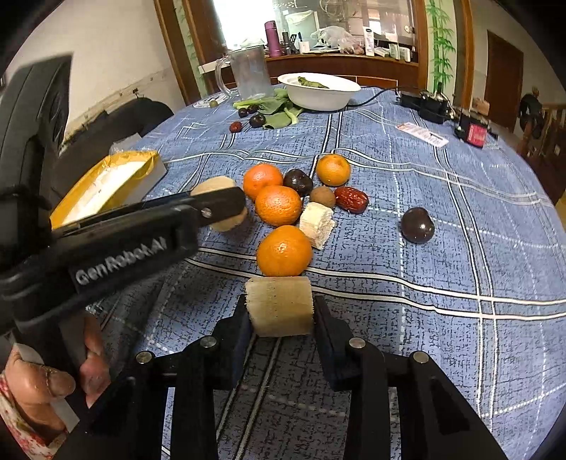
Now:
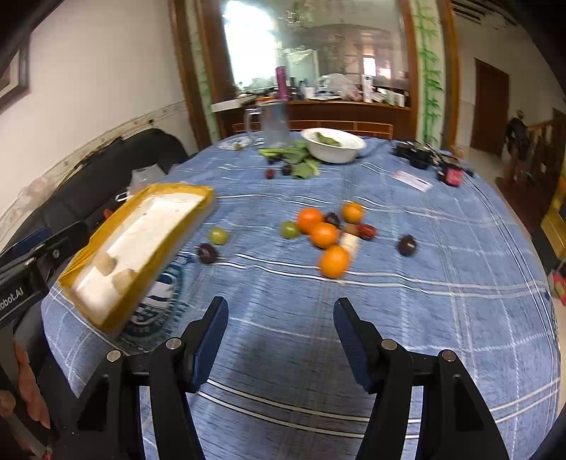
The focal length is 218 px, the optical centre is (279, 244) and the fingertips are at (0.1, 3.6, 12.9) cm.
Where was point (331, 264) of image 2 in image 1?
[274, 254]
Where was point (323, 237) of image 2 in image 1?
[272, 209]
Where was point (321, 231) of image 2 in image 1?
[270, 199]
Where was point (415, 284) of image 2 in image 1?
[425, 297]
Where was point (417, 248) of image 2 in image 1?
[432, 230]
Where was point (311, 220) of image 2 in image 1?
[261, 182]
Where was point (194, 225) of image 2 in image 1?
[130, 200]
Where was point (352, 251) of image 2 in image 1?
[322, 231]
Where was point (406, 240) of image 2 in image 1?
[416, 215]
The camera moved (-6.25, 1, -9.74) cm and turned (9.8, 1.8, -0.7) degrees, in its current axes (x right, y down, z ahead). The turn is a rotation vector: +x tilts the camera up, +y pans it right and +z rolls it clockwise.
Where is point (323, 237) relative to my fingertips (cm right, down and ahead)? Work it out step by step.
In image 1: (272, 209)
Lens distortion: small
With the camera's turn undone = (272, 209) rotated by (-9.8, -1.8, 0.7) degrees = (265, 246)
Disparity in x = 265 - 323 = -58 px
Pixels from centre = 265 - 279 = -14 px
Depth = (focal length · move right - pixels from centre · move ahead) / disparity = (218 · (-6.25) - (-14) · (-9.74)) / (-58) = (-1362.5 - 136.36) / (-58) = -1498.86 / (-58) = 25.8 cm
Right of the camera = (x - centre x) · depth / focal length = (323 - 279) · 25.8 / 218 = 5.2 cm
Down from the camera = (y - centre y) · depth / focal length = (237 - 244) · 25.8 / 218 = -0.8 cm
Offset = (right, down, depth) - fingertips = (5.2, -0.8, 25.8) - (0.1, 3.6, 12.9) = (5.1, -4.4, 12.9) cm
Between the fingers? no
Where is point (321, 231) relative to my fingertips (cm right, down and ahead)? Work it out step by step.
In image 1: (270, 199)
Lens distortion: small
With the camera's turn undone = (270, 199) rotated by (-9.8, -1.8, 0.7) degrees = (264, 237)
Disparity in x = 264 - 321 = -57 px
Pixels from centre = 264 - 279 = -15 px
Depth = (focal length · move right - pixels from centre · move ahead) / disparity = (218 · (-6.25) - (-15) · (-9.74)) / (-57) = (-1362.5 - 146.1) / (-57) = -1508.6 / (-57) = 26.5 cm
Right of the camera = (x - centre x) · depth / focal length = (321 - 279) · 26.5 / 218 = 5.1 cm
Down from the camera = (y - centre y) · depth / focal length = (231 - 244) · 26.5 / 218 = -1.6 cm
Offset = (right, down, depth) - fingertips = (5.1, -1.6, 26.5) - (0.1, 3.6, 12.9) = (5.0, -5.2, 13.6) cm
Between the fingers? no
